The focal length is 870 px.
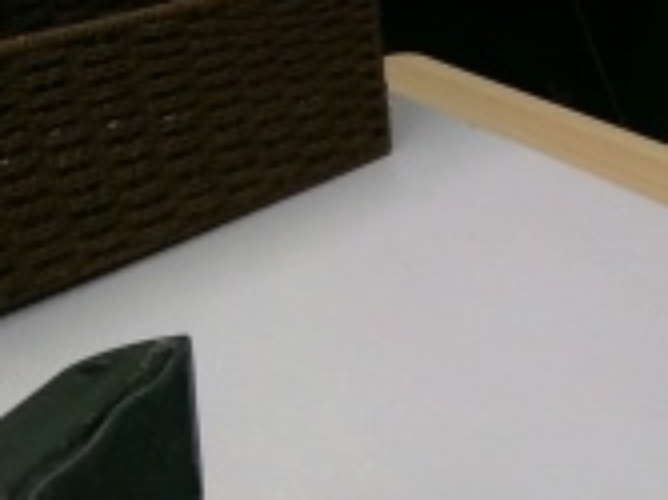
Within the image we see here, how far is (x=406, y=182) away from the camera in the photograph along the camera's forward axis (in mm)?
525

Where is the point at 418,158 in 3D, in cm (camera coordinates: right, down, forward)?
(5.4, -5.7, 54.9)

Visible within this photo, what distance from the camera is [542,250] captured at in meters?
0.443

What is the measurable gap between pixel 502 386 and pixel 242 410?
0.110m

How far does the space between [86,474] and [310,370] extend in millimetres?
319

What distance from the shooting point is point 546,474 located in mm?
317

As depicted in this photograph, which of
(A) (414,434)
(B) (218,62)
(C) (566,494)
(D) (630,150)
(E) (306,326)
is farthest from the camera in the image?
(D) (630,150)

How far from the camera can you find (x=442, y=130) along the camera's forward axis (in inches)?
22.76

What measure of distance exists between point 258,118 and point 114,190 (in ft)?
0.281

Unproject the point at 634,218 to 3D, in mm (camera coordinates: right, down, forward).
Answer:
(163, -18, 458)

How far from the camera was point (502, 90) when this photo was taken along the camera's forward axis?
678mm

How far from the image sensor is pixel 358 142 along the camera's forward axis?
21.15 inches

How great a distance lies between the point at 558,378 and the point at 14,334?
260mm

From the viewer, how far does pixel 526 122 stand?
627 mm

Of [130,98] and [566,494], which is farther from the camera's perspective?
[130,98]

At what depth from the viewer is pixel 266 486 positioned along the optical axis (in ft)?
1.107

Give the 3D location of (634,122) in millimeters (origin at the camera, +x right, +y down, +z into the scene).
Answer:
(560, -242, 1574)

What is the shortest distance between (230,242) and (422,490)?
21.2 cm

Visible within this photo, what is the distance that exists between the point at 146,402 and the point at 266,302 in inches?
14.04

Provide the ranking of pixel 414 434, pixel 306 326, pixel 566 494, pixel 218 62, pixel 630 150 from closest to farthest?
pixel 566 494, pixel 414 434, pixel 306 326, pixel 218 62, pixel 630 150

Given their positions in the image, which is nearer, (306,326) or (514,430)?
(514,430)

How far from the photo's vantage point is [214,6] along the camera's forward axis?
461 mm

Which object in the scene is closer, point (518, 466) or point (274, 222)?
point (518, 466)
